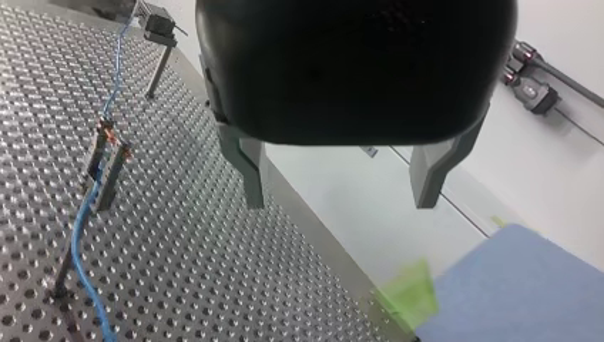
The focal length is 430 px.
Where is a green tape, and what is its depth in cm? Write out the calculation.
Location: (405, 297)
Endpoints: (390, 314), (432, 282)
Span in pixels = sqrt((432 - 390)^2 + (314 - 282)^2) = 53 px
Physical span ≈ 7.3 cm
Depth = focal length * physical span / span in pixels = 430 * 7.3 / 53 = 59.2 cm
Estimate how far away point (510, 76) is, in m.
1.061
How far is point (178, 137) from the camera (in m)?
0.656
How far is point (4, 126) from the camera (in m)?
0.481
